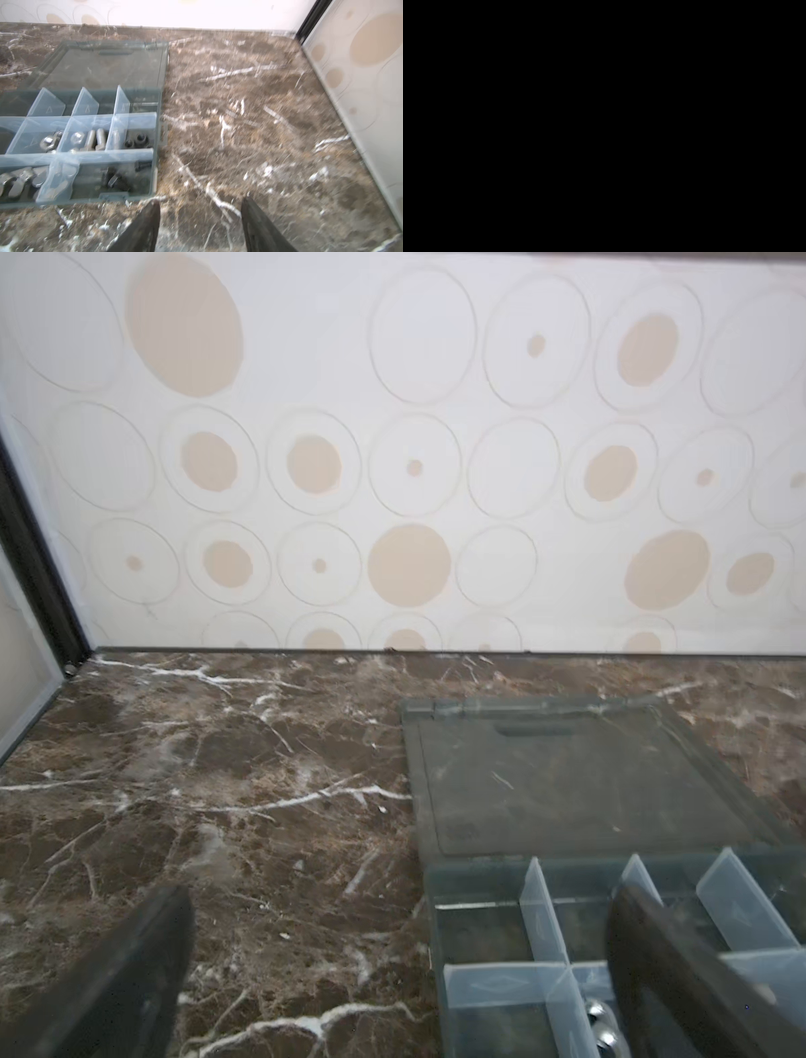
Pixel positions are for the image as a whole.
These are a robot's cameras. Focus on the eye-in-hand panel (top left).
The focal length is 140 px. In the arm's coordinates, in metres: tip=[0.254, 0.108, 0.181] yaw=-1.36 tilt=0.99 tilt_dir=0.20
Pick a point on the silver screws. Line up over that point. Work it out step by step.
Silver screws: at (94, 139)
Spot straight below the gripper: (197, 209)
Gap right in the image ≈ -0.204 m
Gap up in the image ≈ 0.112 m
Image right, in the arm's axes = (cos(yaw), sin(yaw)) = (cos(-1.36), sin(-1.36)) = (0.209, -0.978)
Image up, in the arm's axes = (-sin(yaw), cos(yaw)) = (0.978, 0.209)
Move = gap right × image right + gap up × image up = -0.204 × (0.209, -0.978) + 0.112 × (0.978, 0.209) = (0.067, 0.223) m
Goal = tip + move = (0.254, 0.108) + (0.067, 0.223) = (0.321, 0.331) m
Distance to move = √(0.067² + 0.223²) = 0.233 m
Lined up before moving (within 0.02 m)? 0.233 ≥ 0.02, so no
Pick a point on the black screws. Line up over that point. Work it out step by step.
Black screws: at (117, 180)
Spot straight below the gripper: (197, 209)
Gap right in the image ≈ -0.136 m
Gap up in the image ≈ 0.039 m
Image right, in the arm's axes = (cos(yaw), sin(yaw)) = (cos(-1.36), sin(-1.36)) = (0.209, -0.978)
Image up, in the arm's axes = (-sin(yaw), cos(yaw)) = (0.978, 0.209)
Move = gap right × image right + gap up × image up = -0.136 × (0.209, -0.978) + 0.039 × (0.978, 0.209) = (0.010, 0.141) m
Goal = tip + move = (0.254, 0.108) + (0.010, 0.141) = (0.264, 0.249) m
Distance to move = √(0.010² + 0.141²) = 0.141 m
Lined up before moving (within 0.02 m)? 0.141 ≥ 0.02, so no
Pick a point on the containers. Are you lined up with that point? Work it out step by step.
Containers: at (132, 154)
Spot straight below the gripper: (197, 209)
Gap right in the image ≈ -0.109 m
Gap up in the image ≈ 0.075 m
Image right, in the arm's axes = (cos(yaw), sin(yaw)) = (cos(-1.36), sin(-1.36)) = (0.209, -0.978)
Image up, in the arm's axes = (-sin(yaw), cos(yaw)) = (0.978, 0.209)
Move = gap right × image right + gap up × image up = -0.109 × (0.209, -0.978) + 0.075 × (0.978, 0.209) = (0.051, 0.122) m
Goal = tip + move = (0.254, 0.108) + (0.051, 0.122) = (0.305, 0.230) m
Distance to move = √(0.051² + 0.122²) = 0.132 m
Lined up (within 0.02 m)? 0.132 ≥ 0.02, so no
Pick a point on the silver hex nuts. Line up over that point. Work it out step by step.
Silver hex nuts: at (48, 141)
Spot straight below the gripper: (197, 209)
Gap right in the image ≈ -0.288 m
Gap up in the image ≈ 0.107 m
Image right, in the arm's axes = (cos(yaw), sin(yaw)) = (cos(-1.36), sin(-1.36)) = (0.209, -0.978)
Image up, in the arm's axes = (-sin(yaw), cos(yaw)) = (0.978, 0.209)
Move = gap right × image right + gap up × image up = -0.288 × (0.209, -0.978) + 0.107 × (0.978, 0.209) = (0.044, 0.304) m
Goal = tip + move = (0.254, 0.108) + (0.044, 0.304) = (0.298, 0.412) m
Distance to move = √(0.044² + 0.304²) = 0.307 m
Lined up before moving (within 0.02 m)? 0.307 ≥ 0.02, so no
